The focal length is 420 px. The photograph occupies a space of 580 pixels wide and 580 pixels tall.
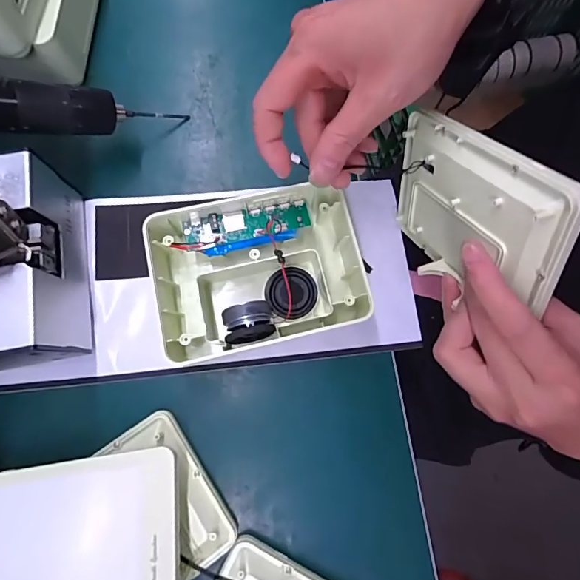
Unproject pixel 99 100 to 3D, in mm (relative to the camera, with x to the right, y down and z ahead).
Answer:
(-140, -140, 300)

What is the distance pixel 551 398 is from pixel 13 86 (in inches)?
14.44

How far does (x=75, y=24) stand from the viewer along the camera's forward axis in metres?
0.33

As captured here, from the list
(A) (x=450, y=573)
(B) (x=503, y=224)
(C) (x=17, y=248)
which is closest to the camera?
(B) (x=503, y=224)

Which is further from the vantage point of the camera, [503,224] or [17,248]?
[17,248]

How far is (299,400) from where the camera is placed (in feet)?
1.09

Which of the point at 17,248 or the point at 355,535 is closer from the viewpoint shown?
the point at 17,248

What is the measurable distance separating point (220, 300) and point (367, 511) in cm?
18.4

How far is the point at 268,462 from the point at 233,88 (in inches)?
12.14

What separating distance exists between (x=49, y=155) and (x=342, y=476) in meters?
0.34

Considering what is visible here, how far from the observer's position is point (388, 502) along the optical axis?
317 millimetres

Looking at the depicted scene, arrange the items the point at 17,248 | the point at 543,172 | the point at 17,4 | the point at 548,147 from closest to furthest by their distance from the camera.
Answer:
the point at 543,172
the point at 17,248
the point at 17,4
the point at 548,147

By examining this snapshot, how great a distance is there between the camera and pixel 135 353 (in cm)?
32.1

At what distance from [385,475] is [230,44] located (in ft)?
1.31

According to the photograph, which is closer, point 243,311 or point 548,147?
point 243,311

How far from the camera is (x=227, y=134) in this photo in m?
0.35

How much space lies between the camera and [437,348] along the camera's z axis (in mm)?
247

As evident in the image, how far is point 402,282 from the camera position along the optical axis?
0.34 metres

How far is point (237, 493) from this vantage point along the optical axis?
1.011 feet

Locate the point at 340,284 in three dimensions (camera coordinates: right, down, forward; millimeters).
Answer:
(40, -6, 330)

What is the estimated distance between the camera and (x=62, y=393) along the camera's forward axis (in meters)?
0.31

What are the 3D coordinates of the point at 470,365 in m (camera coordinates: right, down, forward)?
(0.104, 0.042, 0.244)

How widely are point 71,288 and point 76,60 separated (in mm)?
188
